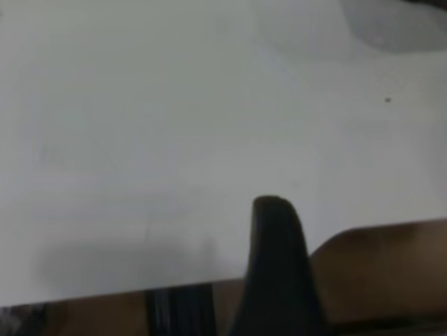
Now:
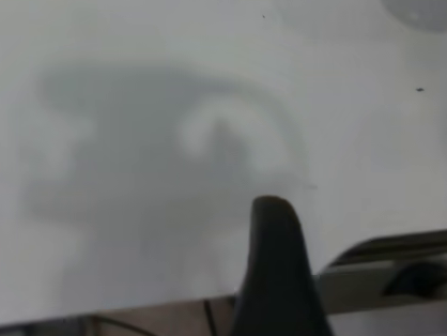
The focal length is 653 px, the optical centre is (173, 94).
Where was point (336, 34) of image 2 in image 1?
[314, 56]
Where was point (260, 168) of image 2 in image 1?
[253, 168]
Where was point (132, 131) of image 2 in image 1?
[141, 136]
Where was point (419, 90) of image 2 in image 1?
[387, 101]
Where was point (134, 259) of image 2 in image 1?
[142, 250]
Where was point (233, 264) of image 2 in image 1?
[231, 255]
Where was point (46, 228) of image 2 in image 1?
[64, 222]
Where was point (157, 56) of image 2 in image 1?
[163, 73]
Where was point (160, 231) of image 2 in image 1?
[166, 225]
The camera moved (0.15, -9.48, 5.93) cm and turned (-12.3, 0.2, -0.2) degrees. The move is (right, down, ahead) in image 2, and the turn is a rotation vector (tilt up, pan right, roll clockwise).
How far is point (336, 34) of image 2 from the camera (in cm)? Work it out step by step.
Same point in image 1: (314, 56)
Lens distortion: small
With the camera's turn undone = (314, 56) rotated by (12.3, -0.2, 0.2) degrees = (317, -88)
Parallax in y = -88 - 34 = -122 px
Pixels from centre = -88 - 94 = -182 px
Depth = (focal length * move down - pixels from centre * move ahead) / parallax = (653 * (-9.48) - (-182) * 5.93) / (-122) = (-6190.44 - (-1079.26)) / (-122) = -5111.18 / (-122) = 41.9 cm
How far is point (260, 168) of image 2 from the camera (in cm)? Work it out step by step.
Same point in image 1: (253, 168)
Lens distortion: small
With the camera's turn undone = (253, 168) rotated by (12.3, -0.2, 0.2) degrees = (251, 28)
Parallax in y = 28 - 168 = -140 px
Pixels from centre = 28 - 94 = -66 px
Depth = (focal length * move down - pixels from centre * move ahead) / parallax = (653 * (-9.48) - (-66) * 5.93) / (-140) = (-6190.44 - (-391.38)) / (-140) = -5799.06 / (-140) = 41.4 cm
